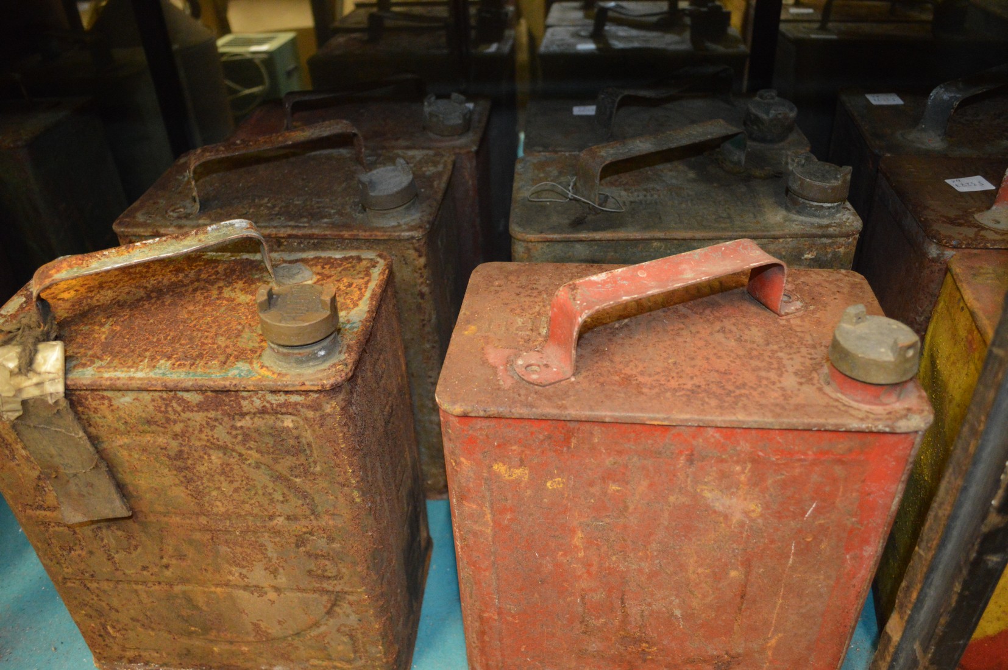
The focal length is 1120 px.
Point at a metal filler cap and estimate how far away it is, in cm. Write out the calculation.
Position in the image: (874, 348)
Edges: (833, 334), (919, 363)
Size in the image = sqrt((919 - 833)^2 + (363 - 334)^2) = 91 px
Physical size: about 4.5 cm
Distance from the camera = focal length * physical size / size in the image = 1120 * 4.5 / 91 = 55.4 cm
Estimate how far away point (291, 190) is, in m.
0.836
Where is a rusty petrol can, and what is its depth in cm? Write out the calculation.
Position in the image: (671, 461)
Edges: (454, 506), (929, 409)
Size in the image = sqrt((929 - 454)^2 + (506 - 409)^2) = 485 px
Physical size: about 25.8 cm
Distance from the camera = focal length * physical size / size in the image = 1120 * 25.8 / 485 = 59.6 cm
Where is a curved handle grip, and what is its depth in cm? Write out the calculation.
Position in the image: (645, 286)
Edges: (514, 361), (768, 254)
Size in the image = sqrt((768 - 514)^2 + (361 - 254)^2) = 276 px
Physical size: about 14.3 cm
Distance from the camera = focal length * physical size / size in the image = 1120 * 14.3 / 276 = 58.0 cm
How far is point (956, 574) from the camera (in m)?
0.571
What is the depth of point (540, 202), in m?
0.780
